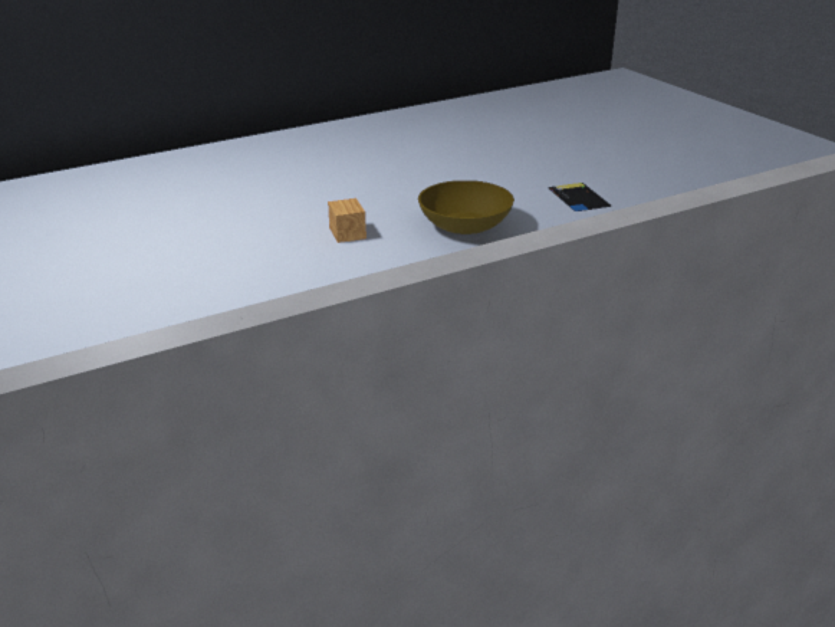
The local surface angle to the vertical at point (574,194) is 90 degrees.
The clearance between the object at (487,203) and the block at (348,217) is 2.7 inches.
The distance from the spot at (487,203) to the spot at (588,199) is 5.7 inches.
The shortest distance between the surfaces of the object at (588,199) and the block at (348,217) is 11.0 inches.
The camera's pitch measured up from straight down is 60 degrees.
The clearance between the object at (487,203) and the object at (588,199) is 3.8 inches.
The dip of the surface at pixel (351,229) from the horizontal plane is 90 degrees.
